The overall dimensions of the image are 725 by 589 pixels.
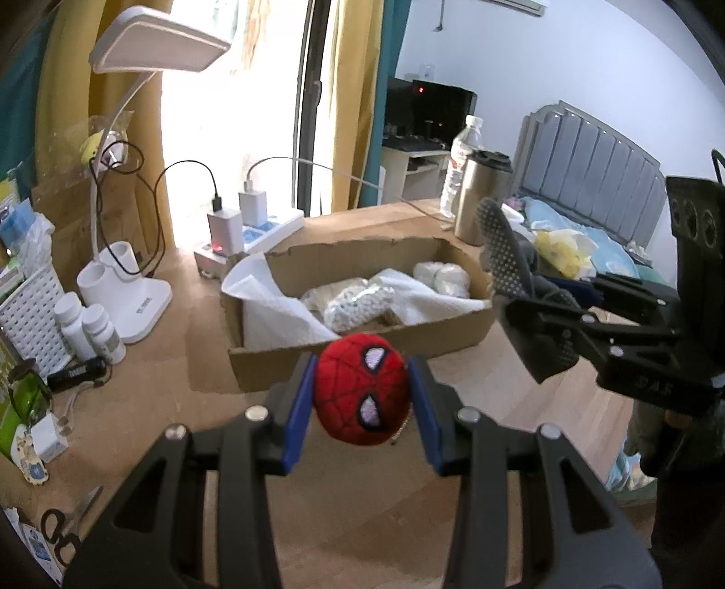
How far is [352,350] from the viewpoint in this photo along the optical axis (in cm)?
11.7

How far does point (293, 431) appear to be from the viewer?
0.077 m

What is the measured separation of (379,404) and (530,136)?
228.4 cm

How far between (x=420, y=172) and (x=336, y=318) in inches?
56.06

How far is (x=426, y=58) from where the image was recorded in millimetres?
1502

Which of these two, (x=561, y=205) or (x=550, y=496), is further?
(x=561, y=205)

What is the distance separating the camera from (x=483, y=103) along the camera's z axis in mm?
1589

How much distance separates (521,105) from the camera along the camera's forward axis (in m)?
1.481

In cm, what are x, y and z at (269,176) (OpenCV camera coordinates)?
(-55.1, -70.0, 149.6)

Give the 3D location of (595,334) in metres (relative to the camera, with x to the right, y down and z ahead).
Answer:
(0.113, 0.019, 0.099)

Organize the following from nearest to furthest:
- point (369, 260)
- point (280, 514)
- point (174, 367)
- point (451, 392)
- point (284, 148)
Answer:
point (451, 392) < point (280, 514) < point (174, 367) < point (369, 260) < point (284, 148)

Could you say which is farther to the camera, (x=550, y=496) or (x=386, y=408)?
(x=386, y=408)

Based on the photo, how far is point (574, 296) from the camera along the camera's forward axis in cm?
14.9

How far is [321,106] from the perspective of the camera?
1.022 m

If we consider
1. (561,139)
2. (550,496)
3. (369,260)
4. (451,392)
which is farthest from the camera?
(561,139)

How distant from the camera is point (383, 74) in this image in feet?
2.880

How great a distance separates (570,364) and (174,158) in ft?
7.059

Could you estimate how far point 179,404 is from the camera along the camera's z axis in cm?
19.5

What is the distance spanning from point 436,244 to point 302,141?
1074 mm

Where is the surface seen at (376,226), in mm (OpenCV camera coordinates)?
(26, -123, 495)

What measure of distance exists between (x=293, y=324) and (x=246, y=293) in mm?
43

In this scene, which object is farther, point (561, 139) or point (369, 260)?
point (561, 139)

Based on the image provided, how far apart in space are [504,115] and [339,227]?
6.545 feet
